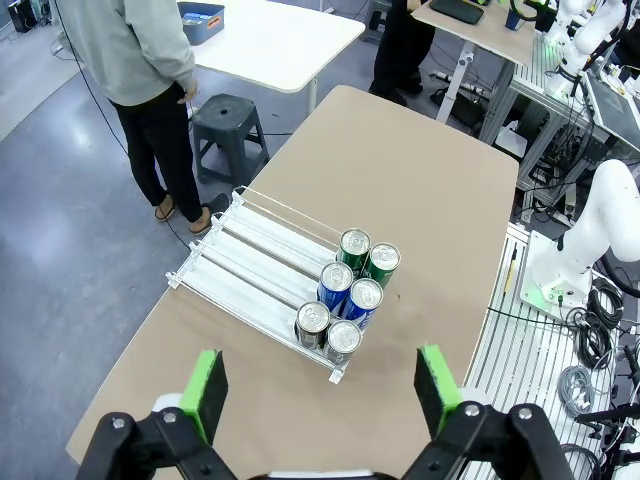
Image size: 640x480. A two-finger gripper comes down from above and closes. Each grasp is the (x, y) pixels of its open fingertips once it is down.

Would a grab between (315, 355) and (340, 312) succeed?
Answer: Yes

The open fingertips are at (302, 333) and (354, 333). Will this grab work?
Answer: No

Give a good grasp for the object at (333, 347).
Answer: [[336, 316], [367, 349]]

